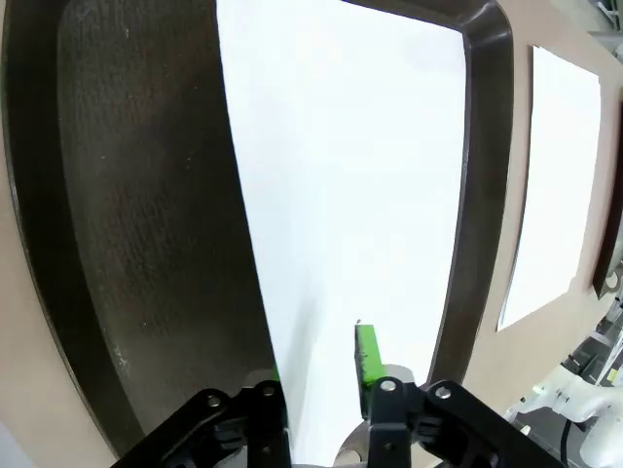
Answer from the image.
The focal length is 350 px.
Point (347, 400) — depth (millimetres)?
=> ~264 millimetres
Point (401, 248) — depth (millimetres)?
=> ~232 millimetres
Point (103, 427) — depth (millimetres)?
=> ~153 millimetres
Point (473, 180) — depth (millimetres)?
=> ~237 millimetres
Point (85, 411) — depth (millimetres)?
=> ~167 millimetres
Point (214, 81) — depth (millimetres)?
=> ~144 millimetres
